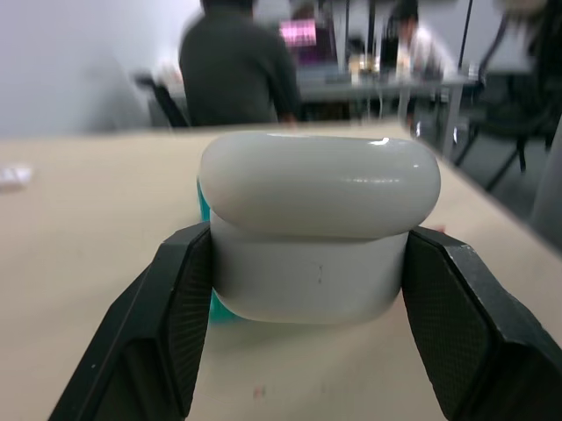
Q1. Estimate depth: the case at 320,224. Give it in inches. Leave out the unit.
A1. 3.1

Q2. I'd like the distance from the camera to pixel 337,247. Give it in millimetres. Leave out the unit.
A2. 83

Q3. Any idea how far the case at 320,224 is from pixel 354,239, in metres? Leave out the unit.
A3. 0.011

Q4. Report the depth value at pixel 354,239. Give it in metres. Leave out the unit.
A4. 0.083

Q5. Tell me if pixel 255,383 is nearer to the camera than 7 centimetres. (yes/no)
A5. no

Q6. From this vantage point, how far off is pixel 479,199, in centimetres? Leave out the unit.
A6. 34.9

